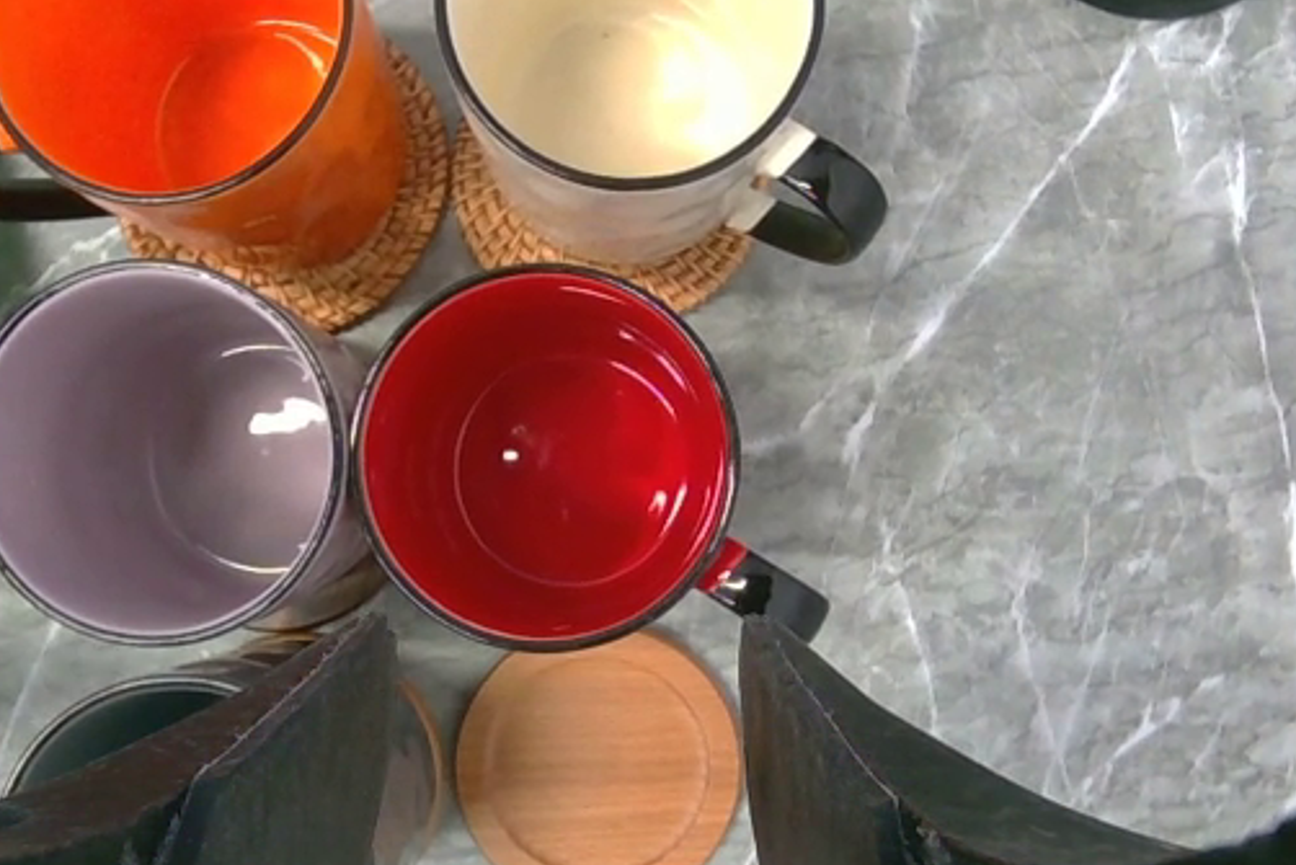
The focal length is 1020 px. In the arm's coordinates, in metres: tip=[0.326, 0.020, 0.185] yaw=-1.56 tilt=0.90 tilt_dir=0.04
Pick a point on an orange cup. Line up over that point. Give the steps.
Orange cup: pixel (169, 65)
Spot straight below the gripper: (597, 597)
Offset right in the image ≈ -0.130 m
Offset up in the image ≈ 0.155 m
Image right, in the arm's axes = (cos(yaw), sin(yaw)) = (cos(-1.56), sin(-1.56)) = (0.011, -1.000)
Image up, in the arm's axes = (-sin(yaw), cos(yaw)) = (1.000, 0.011)
Move = offset right · image right + offset up · image up = -0.130 · (0.011, -1.000) + 0.155 · (1.000, 0.011) = (0.154, 0.132) m
Goal = tip + move = (0.326, 0.020) + (0.154, 0.132) = (0.480, 0.152) m
Distance to move = √(0.154² + 0.132²) = 0.203 m
Lined up to begin with (within 0.02 m)? 0.203 ≥ 0.02, so no
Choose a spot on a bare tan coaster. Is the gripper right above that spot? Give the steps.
Bare tan coaster: pixel (600, 770)
Spot straight below the gripper: (597, 597)
Offset right in the image ≈ -0.002 m
Offset up in the image ≈ -0.058 m
Image right, in the arm's axes = (cos(yaw), sin(yaw)) = (cos(-1.56), sin(-1.56)) = (0.011, -1.000)
Image up, in the arm's axes = (-sin(yaw), cos(yaw)) = (1.000, 0.011)
Move = offset right · image right + offset up · image up = -0.002 · (0.011, -1.000) + (-0.058) · (1.000, 0.011) = (-0.058, 0.001) m
Goal = tip + move = (0.326, 0.020) + (-0.058, 0.001) = (0.268, 0.021) m
Distance to move = √((-0.058)² + 0.001²) = 0.058 m
Lined up (within 0.02 m)? 0.058 ≥ 0.02, so no
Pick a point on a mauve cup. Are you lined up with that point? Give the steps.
Mauve cup: pixel (143, 453)
Spot straight below the gripper: (597, 597)
Offset right in the image ≈ -0.137 m
Offset up in the image ≈ 0.039 m
Image right, in the arm's axes = (cos(yaw), sin(yaw)) = (cos(-1.56), sin(-1.56)) = (0.011, -1.000)
Image up, in the arm's axes = (-sin(yaw), cos(yaw)) = (1.000, 0.011)
Move = offset right · image right + offset up · image up = -0.137 · (0.011, -1.000) + 0.039 · (1.000, 0.011) = (0.037, 0.137) m
Goal = tip + move = (0.326, 0.020) + (0.037, 0.137) = (0.363, 0.157) m
Distance to move = √(0.037² + 0.137²) = 0.142 m
Lined up (within 0.02 m)? 0.142 ≥ 0.02, so no
